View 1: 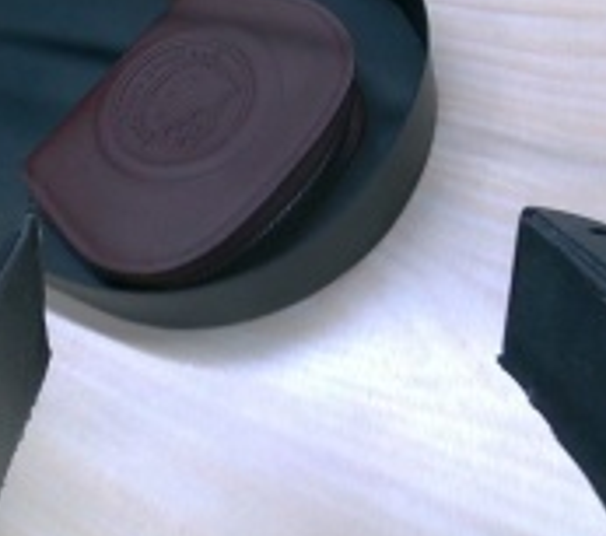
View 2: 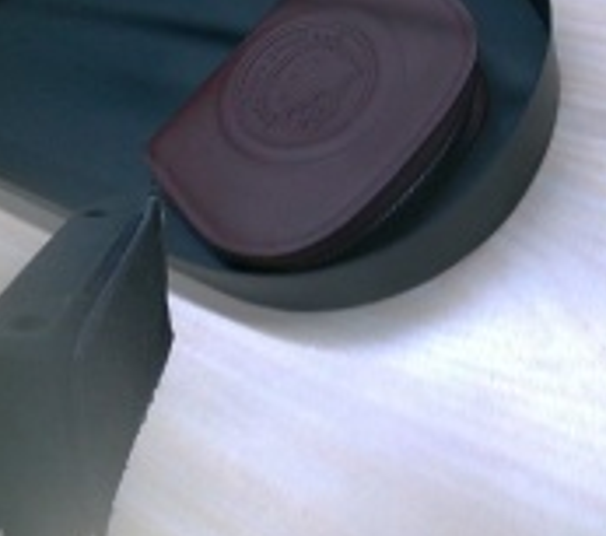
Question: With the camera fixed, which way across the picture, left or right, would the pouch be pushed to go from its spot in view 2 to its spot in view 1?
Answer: left

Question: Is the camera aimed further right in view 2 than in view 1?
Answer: no

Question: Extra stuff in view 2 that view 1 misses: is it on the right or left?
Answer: left

